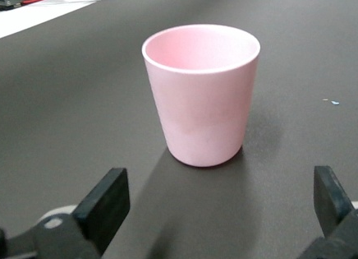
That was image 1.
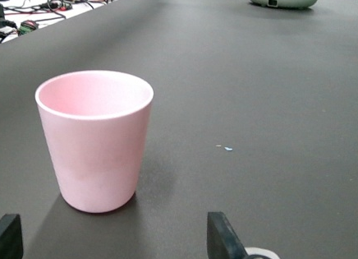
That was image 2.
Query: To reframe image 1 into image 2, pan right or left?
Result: right
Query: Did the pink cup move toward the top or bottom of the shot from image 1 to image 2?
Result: bottom
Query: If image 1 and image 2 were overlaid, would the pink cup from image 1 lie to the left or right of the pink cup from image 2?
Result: right
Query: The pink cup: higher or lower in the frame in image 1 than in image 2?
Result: higher
